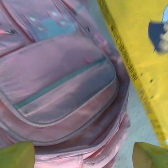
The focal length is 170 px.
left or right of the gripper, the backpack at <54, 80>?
left

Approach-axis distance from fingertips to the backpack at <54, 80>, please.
19.6 centimeters

